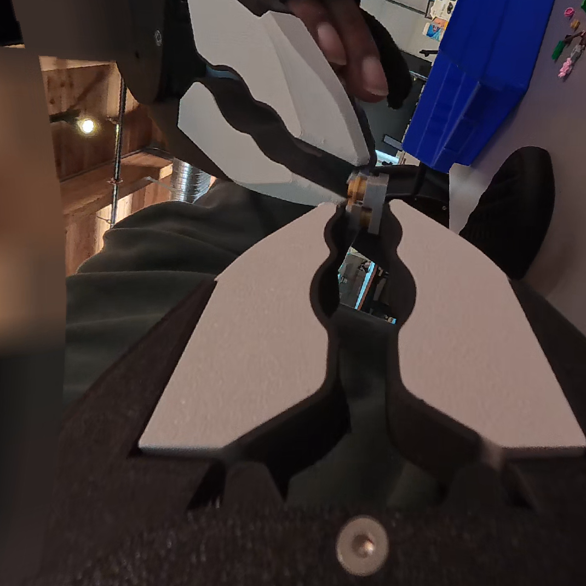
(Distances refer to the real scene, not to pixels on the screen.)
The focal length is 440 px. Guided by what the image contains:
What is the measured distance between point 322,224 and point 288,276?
2.2 centimetres

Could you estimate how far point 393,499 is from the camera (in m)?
0.240

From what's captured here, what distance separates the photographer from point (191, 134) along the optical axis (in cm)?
18.6

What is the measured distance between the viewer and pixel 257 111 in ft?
0.549

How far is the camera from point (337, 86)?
0.133 meters

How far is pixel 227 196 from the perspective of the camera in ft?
1.450

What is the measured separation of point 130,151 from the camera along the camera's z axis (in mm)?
4700

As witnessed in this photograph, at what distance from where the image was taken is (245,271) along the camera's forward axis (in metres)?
0.101

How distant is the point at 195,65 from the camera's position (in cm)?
18.4

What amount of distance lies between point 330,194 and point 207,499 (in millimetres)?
99

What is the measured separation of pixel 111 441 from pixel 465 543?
0.165 feet

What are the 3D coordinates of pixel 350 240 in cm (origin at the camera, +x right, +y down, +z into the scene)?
(1.8, -1.7, 13.4)

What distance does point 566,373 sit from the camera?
70 mm

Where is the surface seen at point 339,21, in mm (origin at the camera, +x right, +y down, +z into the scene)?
(18, -106, 157)

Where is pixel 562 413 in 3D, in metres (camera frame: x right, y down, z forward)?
(0.042, 0.018, 0.065)
